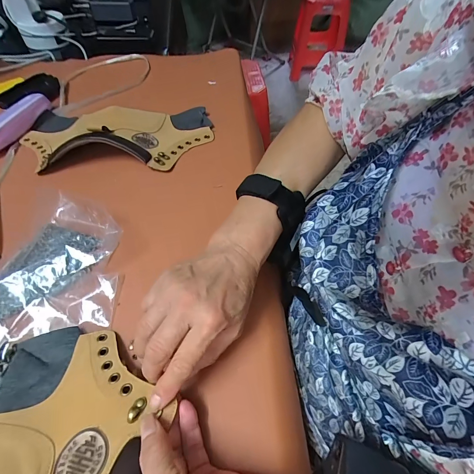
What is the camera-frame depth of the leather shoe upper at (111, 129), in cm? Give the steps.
Opposite edges: (19, 141), (214, 138)
Actual size across the view ≈ 30.0 cm
Apparent size = √((214 - 19)² + (141 - 138)²) = 195 px
Focal length ≈ 290 px
Depth = focal length × actual size / apparent size = 290 × 30.0 / 195 = 44.6 cm
